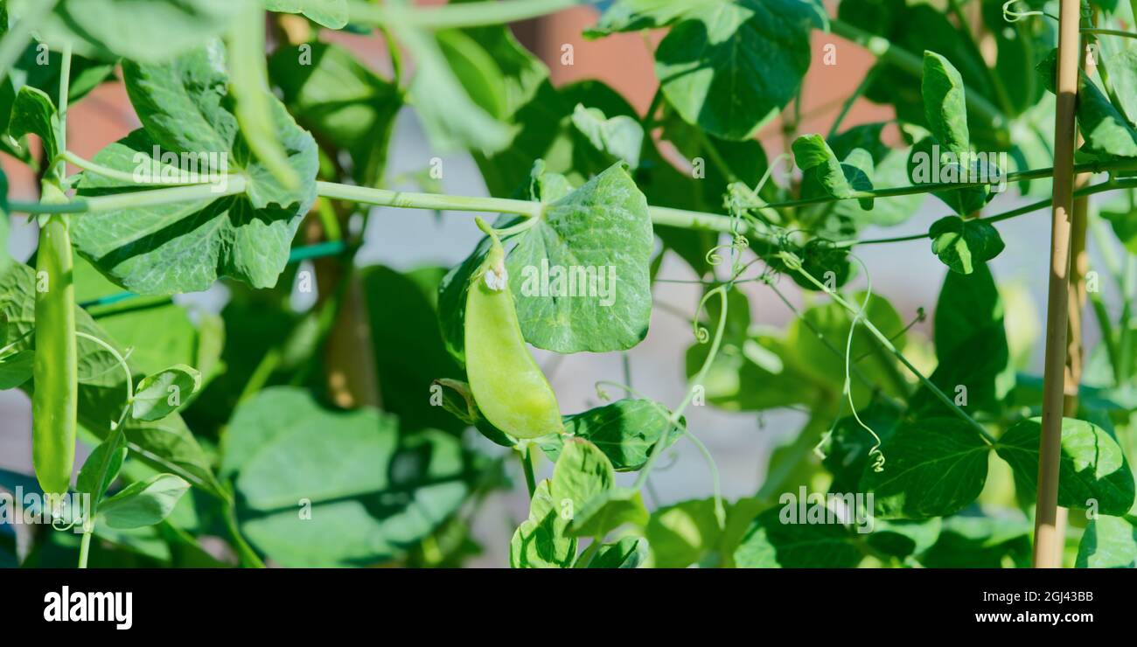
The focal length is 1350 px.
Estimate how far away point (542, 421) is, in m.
0.31
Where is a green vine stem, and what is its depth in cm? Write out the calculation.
Location: (893, 351)
Edge pixels: (781, 253), (995, 443)
Size in the image = sqrt((995 - 781)^2 + (443 - 253)^2) = 286 px
Actual size: about 6.7 cm
Depth = focal length * actual size / size in the image = 1350 * 6.7 / 286 = 31.6 cm
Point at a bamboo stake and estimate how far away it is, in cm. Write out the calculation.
Location: (1078, 297)
Edge pixels: (1060, 560), (1087, 42)
Size in the image = sqrt((1087 - 1060)^2 + (560 - 42)^2) = 519 px
Actual size: about 14.5 cm
Depth = focal length * actual size / size in the image = 1350 * 14.5 / 519 = 37.7 cm
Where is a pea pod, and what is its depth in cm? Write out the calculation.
Location: (55, 359)
Edge pixels: (45, 184), (52, 491)
Size in the image = sqrt((52 - 45)^2 + (491 - 184)^2) = 307 px
Actual size: about 6.6 cm
Depth = focal length * actual size / size in the image = 1350 * 6.6 / 307 = 29.0 cm
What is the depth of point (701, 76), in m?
0.37
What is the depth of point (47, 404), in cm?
29.2
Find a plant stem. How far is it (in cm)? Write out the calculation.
Location: (428, 200)
Edge pixels: (317, 189), (544, 209)
Size in the image = sqrt((544 - 317)^2 + (209 - 189)^2) = 228 px
Actual size: about 5.2 cm
Depth = focal length * actual size / size in the image = 1350 * 5.2 / 228 = 30.8 cm
